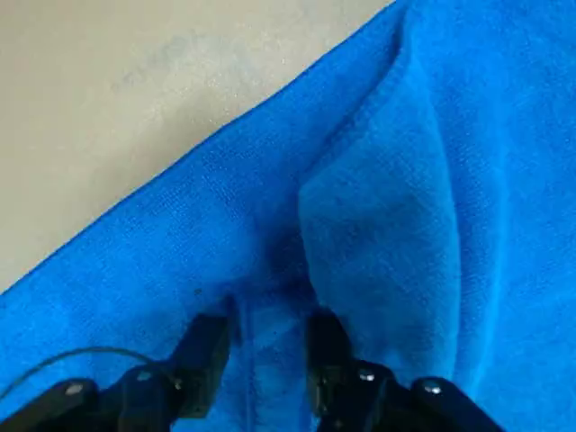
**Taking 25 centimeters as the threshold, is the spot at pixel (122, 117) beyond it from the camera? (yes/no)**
no

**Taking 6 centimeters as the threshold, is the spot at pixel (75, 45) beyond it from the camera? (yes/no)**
yes

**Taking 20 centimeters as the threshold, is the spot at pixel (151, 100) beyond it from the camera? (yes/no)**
no

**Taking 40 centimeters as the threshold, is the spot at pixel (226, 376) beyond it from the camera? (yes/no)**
no

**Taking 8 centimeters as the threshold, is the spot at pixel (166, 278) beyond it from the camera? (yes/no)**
yes

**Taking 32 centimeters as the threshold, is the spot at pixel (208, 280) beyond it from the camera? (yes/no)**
no

